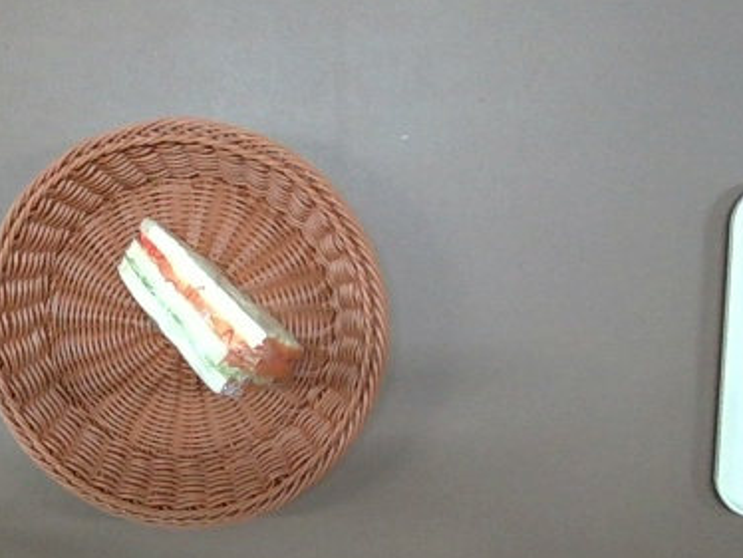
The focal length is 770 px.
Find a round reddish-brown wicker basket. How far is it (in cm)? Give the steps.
Location: (60, 390)
Opposite edges: (183, 120), (183, 525)
Size in pixels = 525 - 120 = 405 px
Actual size ≈ 29.0 cm
Depth = focal length · actual size / size in pixels = 770 · 29.0 / 405 = 55.1 cm
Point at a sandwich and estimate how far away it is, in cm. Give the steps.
Location: (205, 308)
Opposite edges: (175, 345), (229, 284)
Size in pixels = √((229 - 175)² + (345 - 284)²) = 81 px
Actual size ≈ 5.3 cm
Depth = focal length · actual size / size in pixels = 770 · 5.3 / 81 = 50.4 cm
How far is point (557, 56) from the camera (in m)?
0.57
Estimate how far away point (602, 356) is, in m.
0.60
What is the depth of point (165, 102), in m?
0.58
